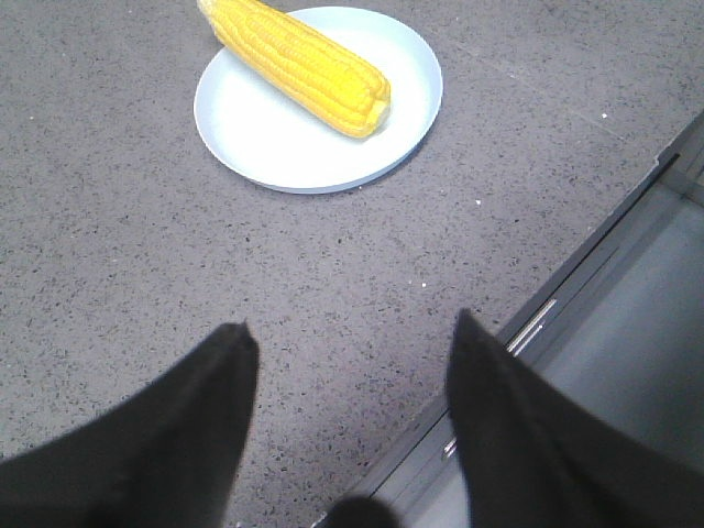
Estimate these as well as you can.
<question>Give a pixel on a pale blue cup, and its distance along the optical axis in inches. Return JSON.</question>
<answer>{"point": null, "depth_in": null}</answer>
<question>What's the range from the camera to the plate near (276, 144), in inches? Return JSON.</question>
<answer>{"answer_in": 15.5}</answer>
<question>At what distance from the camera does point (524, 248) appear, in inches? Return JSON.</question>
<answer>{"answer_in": 13.3}</answer>
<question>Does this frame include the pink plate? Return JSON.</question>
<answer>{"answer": false}</answer>
